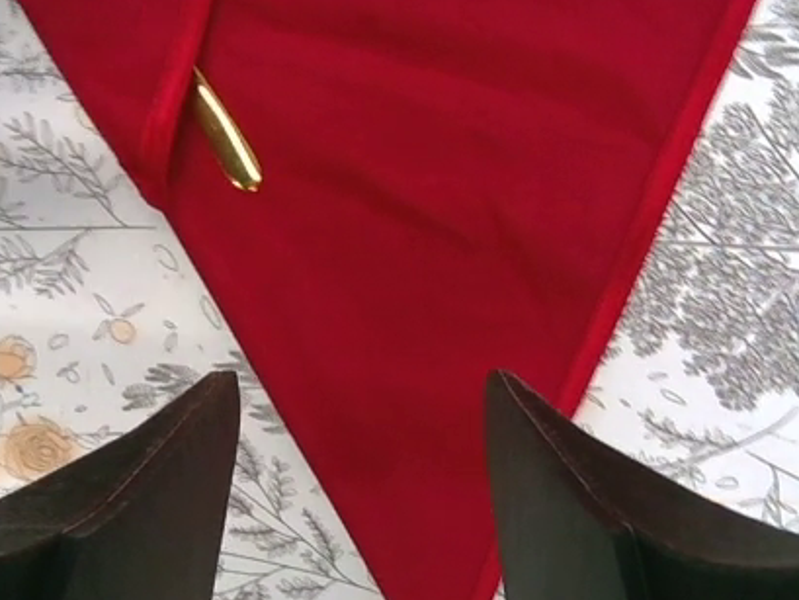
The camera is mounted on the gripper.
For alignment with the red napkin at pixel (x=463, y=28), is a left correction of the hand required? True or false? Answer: false
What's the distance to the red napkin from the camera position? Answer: That's 238 millimeters.
